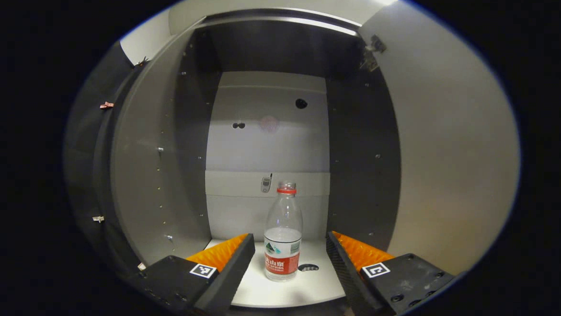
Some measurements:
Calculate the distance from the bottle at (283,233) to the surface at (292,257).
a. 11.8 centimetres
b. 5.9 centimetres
b
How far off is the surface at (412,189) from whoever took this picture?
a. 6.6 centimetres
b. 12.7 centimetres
b
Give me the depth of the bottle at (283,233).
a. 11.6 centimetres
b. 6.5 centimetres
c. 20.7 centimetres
c
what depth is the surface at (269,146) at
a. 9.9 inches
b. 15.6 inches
b
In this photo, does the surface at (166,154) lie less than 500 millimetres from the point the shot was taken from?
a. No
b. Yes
b
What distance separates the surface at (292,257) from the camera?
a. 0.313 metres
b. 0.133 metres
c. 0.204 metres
c
